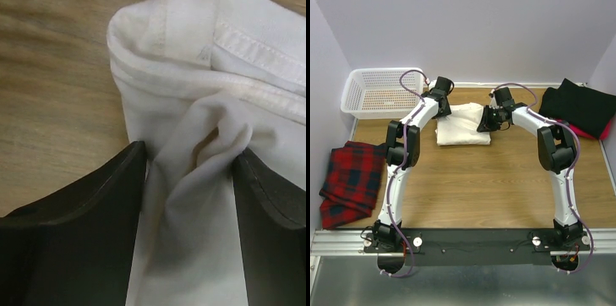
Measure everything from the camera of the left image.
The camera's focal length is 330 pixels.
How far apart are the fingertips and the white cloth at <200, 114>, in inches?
roughly 0.7 inches

